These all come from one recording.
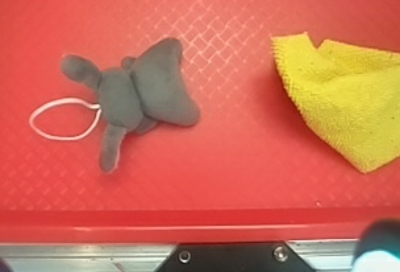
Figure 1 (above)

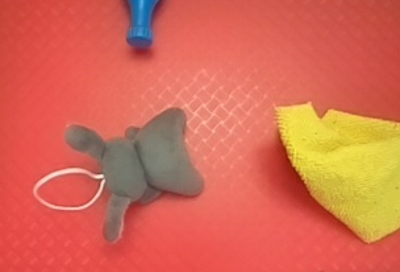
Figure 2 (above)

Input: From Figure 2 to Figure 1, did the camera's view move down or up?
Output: down
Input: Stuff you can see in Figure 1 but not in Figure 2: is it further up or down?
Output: down
